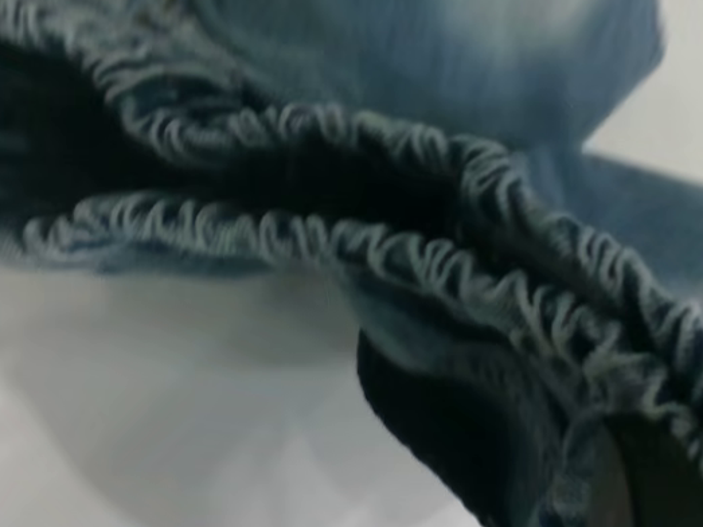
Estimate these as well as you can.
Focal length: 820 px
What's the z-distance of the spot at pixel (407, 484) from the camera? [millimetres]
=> 450mm
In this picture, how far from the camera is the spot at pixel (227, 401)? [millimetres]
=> 340mm
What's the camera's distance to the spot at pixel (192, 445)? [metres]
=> 0.330m
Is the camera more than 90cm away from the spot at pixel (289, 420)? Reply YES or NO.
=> NO
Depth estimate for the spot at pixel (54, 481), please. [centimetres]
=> 28.6cm
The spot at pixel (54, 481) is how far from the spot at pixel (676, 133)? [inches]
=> 21.5in
